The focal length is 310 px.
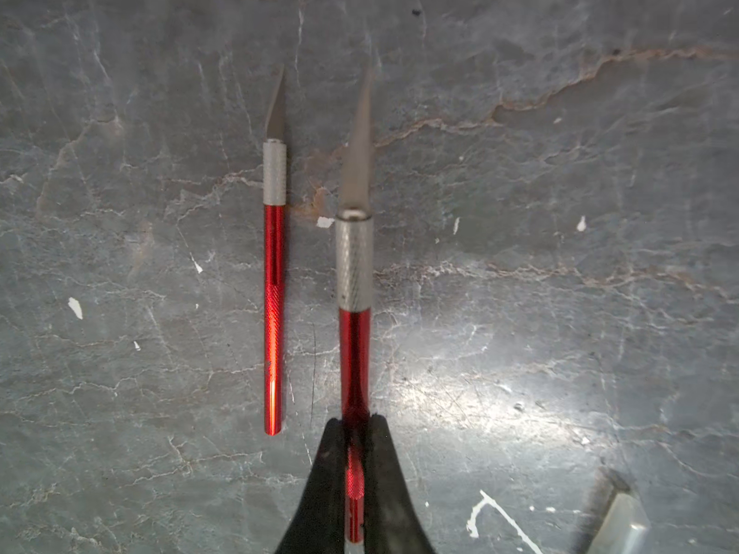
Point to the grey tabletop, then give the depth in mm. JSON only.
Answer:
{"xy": [585, 359], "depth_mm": 116}

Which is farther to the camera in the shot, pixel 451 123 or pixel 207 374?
pixel 207 374

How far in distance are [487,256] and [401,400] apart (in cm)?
6.5

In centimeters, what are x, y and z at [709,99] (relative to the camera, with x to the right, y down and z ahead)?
(9.6, -4.7, 9.0)

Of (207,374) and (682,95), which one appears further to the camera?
(207,374)

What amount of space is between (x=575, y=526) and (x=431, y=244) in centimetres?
12.8

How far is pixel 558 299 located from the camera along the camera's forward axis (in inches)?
4.38

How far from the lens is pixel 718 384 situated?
11.3 cm

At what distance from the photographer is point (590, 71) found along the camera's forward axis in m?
0.09

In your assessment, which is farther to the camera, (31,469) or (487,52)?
(31,469)

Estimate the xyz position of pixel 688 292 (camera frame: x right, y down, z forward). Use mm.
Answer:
(103, 5, 106)

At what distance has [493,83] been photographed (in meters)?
0.10

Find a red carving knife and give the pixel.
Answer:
(354,336)

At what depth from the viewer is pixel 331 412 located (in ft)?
0.45

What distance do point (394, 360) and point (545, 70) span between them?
0.10 meters

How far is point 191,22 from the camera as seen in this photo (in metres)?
0.10

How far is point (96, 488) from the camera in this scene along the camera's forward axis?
17.4 centimetres

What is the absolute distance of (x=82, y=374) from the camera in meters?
0.15

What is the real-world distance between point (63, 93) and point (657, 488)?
0.27m
